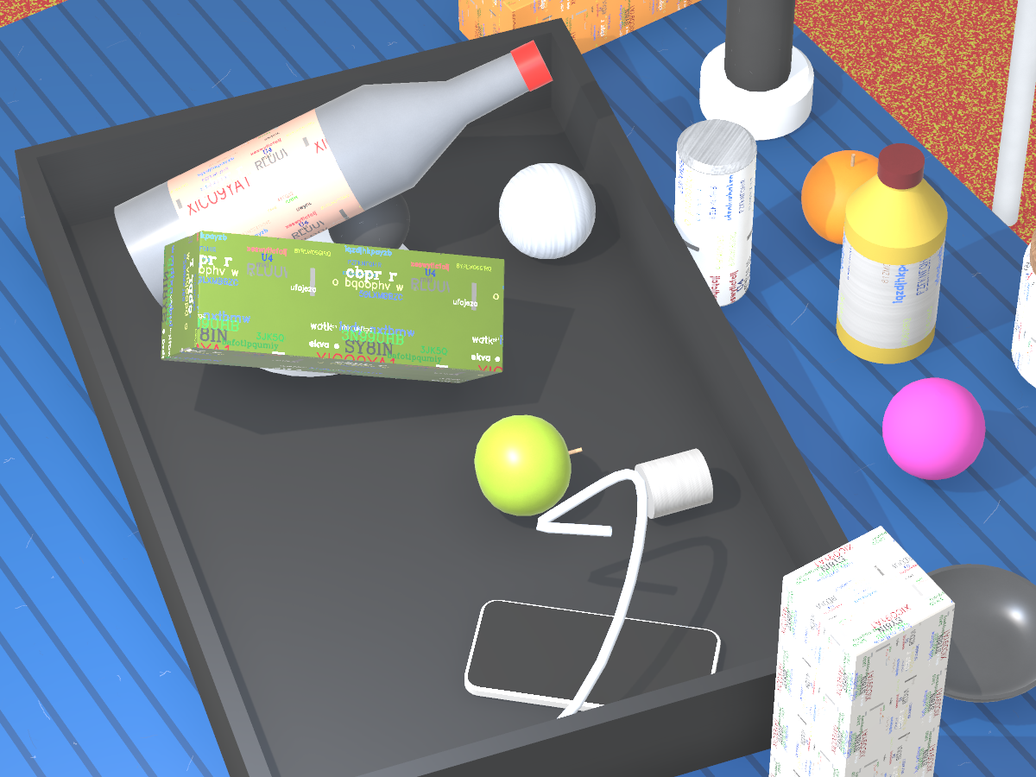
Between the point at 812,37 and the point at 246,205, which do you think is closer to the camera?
the point at 246,205

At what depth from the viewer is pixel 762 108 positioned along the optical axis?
2.527 m

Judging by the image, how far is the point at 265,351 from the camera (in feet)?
7.408

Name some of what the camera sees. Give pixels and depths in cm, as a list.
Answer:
- bottle (892,261): 233.0 cm
- cylinder (676,483): 228.4 cm

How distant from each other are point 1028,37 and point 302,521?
4.861 ft

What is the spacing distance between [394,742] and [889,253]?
46.3 cm

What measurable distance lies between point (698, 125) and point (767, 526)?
0.276m

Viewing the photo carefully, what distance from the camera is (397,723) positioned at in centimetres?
219.5

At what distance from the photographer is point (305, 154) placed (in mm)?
2344

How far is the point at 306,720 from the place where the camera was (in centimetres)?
219.7

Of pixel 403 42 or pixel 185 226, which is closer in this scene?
pixel 185 226

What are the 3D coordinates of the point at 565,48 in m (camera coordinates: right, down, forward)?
(0.033, -0.240, 2.509)

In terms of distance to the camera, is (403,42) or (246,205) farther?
(403,42)

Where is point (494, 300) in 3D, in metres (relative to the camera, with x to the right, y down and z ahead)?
(-0.016, -0.058, 2.332)

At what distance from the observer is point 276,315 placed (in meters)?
2.264

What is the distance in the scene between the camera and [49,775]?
2.174 meters

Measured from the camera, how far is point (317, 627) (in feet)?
7.374

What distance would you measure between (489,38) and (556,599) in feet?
1.516
